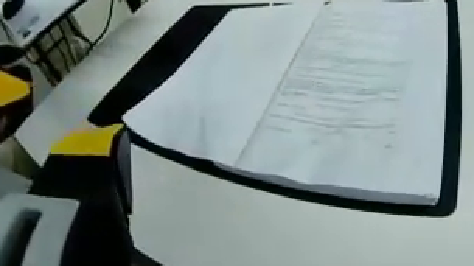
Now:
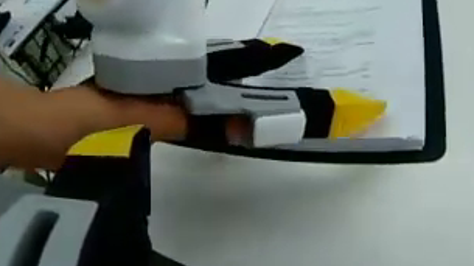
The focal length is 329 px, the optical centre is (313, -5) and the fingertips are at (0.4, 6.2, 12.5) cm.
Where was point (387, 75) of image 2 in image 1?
[411, 134]
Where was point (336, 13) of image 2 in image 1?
[364, 62]
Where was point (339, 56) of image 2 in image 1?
[366, 108]
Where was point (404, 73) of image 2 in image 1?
[426, 134]
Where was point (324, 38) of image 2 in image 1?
[351, 86]
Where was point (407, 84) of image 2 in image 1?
[428, 145]
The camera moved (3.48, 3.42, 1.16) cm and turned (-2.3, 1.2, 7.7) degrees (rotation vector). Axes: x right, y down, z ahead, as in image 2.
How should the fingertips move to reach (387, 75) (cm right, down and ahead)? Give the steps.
Same point in image 1: (411, 134)
Lens distortion: too large to triangulate
Depth by eye: about 26.2 cm
Right of the camera: about 6.2 cm
Down from the camera: about 6.7 cm
From the fingertips = (right, down, depth) - fingertips = (6.2, 6.7, 26.2) - (0.4, 6.2, 12.5) = (5.8, 0.5, 13.7) cm
Between the fingers? no
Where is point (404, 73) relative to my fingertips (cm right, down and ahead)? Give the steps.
Same point in image 1: (426, 134)
Lens distortion: too large to triangulate
Depth by eye: about 25.6 cm
Right of the camera: about 7.5 cm
Down from the camera: about 6.4 cm
From the fingertips = (right, down, depth) - fingertips = (7.5, 6.4, 25.6) - (0.4, 6.2, 12.5) = (7.1, 0.2, 13.1) cm
Between the fingers? no
